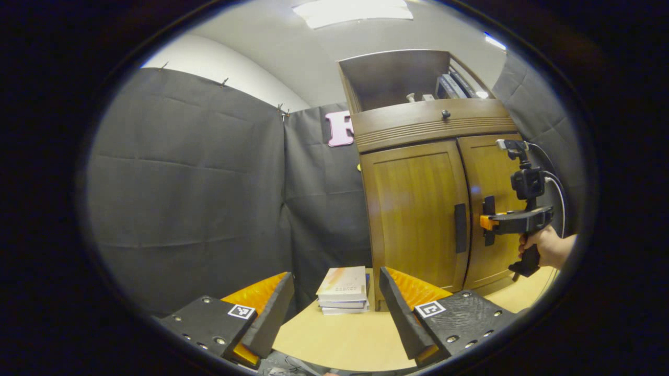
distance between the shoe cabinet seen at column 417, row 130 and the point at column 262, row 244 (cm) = 96.9
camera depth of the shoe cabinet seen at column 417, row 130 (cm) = 44.0
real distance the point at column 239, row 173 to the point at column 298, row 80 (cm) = 216.7
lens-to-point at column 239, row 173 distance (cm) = 86.1
